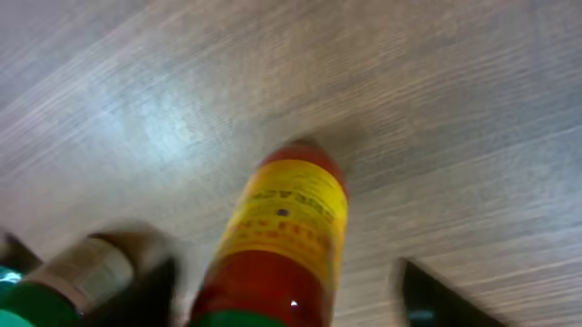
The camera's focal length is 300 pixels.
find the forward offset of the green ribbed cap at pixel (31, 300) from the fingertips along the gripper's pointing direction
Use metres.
0.065 m

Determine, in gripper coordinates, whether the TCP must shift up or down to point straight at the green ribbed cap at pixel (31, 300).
down

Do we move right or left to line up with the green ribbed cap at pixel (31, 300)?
left

